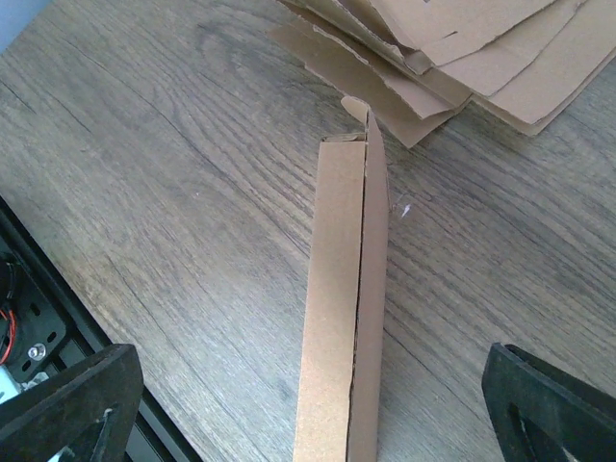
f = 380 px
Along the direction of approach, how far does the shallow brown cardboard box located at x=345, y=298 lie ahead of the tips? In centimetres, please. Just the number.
6.9
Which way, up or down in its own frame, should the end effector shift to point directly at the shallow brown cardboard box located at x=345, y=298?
down
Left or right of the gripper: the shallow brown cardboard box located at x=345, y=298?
right
